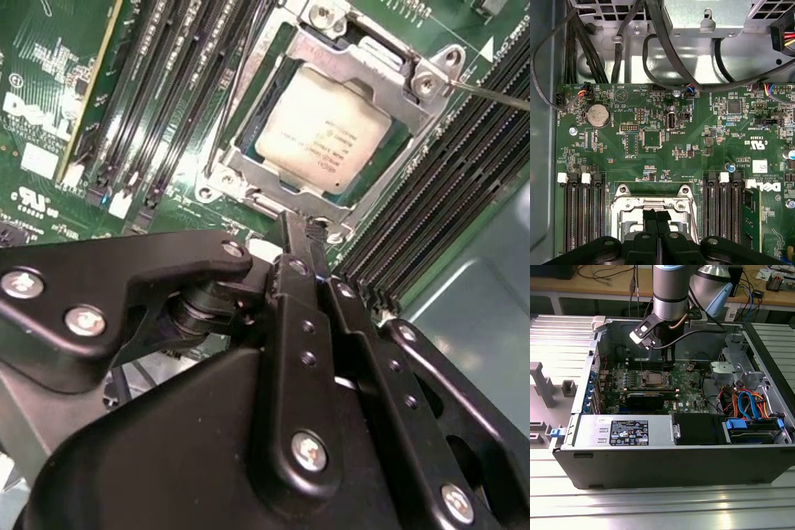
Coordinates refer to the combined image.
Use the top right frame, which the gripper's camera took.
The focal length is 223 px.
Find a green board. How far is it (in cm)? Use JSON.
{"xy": [686, 141], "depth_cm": 20.0}
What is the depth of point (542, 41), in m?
0.174
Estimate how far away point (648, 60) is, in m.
0.218
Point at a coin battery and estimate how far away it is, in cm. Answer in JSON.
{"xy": [597, 114], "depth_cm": 19.8}
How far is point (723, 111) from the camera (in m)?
0.200
